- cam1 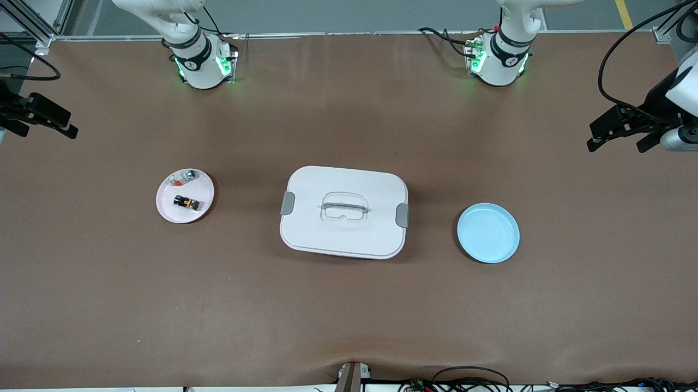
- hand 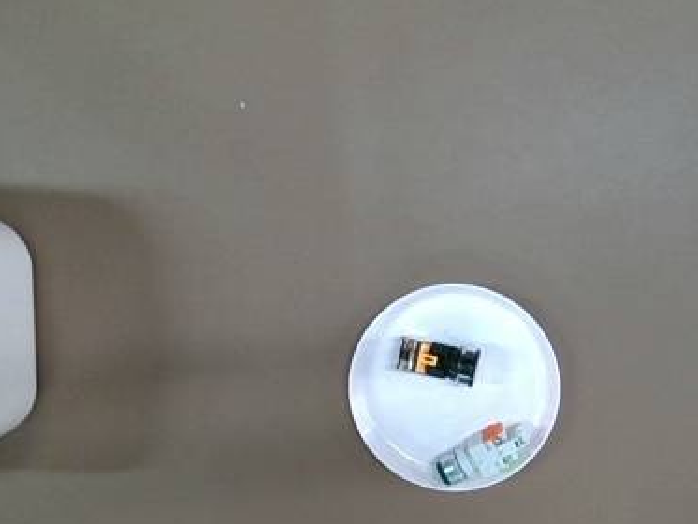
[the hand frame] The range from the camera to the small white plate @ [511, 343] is 0.639 meters.
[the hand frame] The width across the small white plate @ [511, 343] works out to 0.186 meters.
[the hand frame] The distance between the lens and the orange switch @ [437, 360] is 0.615 meters.
